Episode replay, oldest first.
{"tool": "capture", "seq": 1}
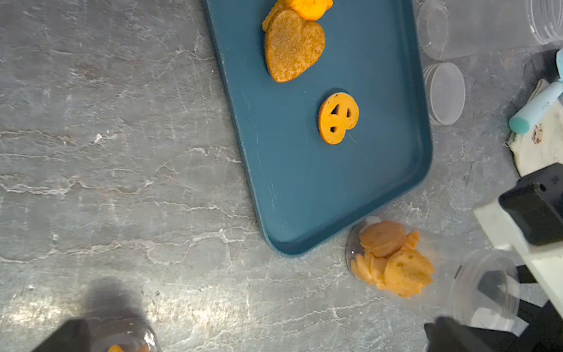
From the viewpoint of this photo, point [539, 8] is 0.300 m away.
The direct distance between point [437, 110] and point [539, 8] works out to 0.127 m.
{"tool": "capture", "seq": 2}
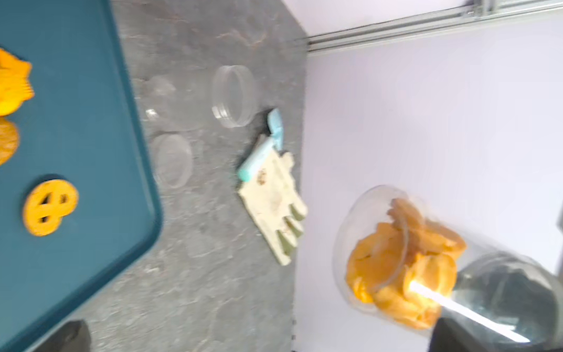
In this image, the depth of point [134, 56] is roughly 0.379 m.
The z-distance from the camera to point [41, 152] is 0.289 m.
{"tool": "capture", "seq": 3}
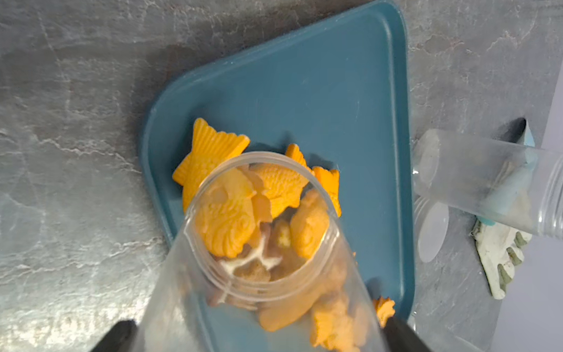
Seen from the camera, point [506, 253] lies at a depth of 0.639 m.
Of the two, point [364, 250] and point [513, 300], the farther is point [513, 300].
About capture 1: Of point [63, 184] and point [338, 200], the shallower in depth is point [63, 184].
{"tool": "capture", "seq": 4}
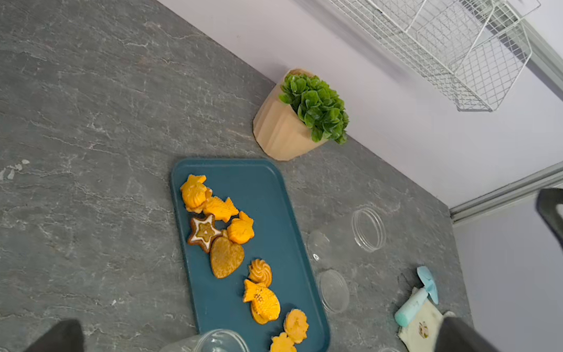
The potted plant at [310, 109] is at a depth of 0.555 m.
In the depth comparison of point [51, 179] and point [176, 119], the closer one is point [51, 179].
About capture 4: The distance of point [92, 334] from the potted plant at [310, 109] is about 0.400 m.
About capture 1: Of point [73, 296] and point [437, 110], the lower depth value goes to point [73, 296].
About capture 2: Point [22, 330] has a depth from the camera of 0.284 m.
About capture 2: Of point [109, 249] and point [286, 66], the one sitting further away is point [286, 66].
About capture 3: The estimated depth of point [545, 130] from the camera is 0.736 m.
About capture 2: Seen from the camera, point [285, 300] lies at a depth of 0.748 m.
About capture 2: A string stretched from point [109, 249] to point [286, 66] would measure 0.528 m.
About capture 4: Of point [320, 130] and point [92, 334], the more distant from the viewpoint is point [320, 130].
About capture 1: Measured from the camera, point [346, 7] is 0.317 m away.
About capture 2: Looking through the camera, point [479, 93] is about 0.763 m away.
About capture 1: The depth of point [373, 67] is 0.345 m.
